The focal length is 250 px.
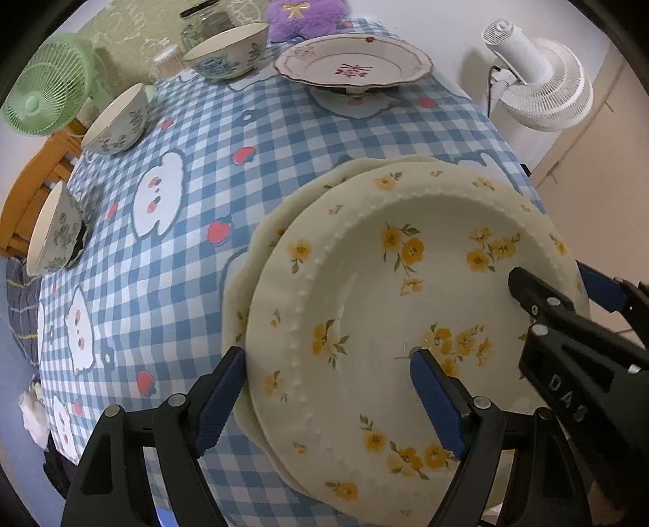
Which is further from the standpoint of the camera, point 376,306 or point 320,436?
point 376,306

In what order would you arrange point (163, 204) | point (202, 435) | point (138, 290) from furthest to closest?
1. point (163, 204)
2. point (138, 290)
3. point (202, 435)

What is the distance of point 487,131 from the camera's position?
0.587 ft

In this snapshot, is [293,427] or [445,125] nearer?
[293,427]

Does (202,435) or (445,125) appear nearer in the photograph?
(202,435)

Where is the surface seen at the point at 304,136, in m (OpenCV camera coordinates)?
(-0.020, -0.129, 0.193)

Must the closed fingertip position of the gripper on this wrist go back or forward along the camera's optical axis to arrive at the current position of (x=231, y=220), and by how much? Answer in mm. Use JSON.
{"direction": "forward", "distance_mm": 48}

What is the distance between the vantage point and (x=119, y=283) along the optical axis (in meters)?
0.180

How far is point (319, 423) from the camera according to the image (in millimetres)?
102

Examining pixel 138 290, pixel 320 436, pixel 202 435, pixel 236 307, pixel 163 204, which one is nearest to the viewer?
pixel 202 435

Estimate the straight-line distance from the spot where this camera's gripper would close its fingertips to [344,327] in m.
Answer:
0.015

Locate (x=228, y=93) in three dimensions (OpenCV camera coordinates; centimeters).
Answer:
(-12.8, -24.6, 23.5)

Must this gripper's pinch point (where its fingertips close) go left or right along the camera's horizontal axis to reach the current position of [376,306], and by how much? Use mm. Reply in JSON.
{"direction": "right", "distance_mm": 27}

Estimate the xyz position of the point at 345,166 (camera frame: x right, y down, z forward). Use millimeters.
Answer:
(11, -70, 138)

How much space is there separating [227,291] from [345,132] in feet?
0.542

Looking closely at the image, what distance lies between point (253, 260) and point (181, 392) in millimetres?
117

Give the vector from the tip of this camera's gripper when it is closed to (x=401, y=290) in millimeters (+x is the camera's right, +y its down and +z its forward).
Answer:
(41, -31, 4)

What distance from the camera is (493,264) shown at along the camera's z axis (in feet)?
0.418

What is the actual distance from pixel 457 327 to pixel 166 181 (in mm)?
286

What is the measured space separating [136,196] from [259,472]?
29.1cm

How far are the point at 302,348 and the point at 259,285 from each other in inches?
1.44

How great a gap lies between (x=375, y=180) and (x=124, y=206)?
27.2 cm

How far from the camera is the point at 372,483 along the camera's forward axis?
0.299 ft

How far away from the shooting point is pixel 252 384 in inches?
4.16

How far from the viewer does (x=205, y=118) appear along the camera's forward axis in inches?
8.86

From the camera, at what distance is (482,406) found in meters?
0.066

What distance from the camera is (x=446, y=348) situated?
129mm
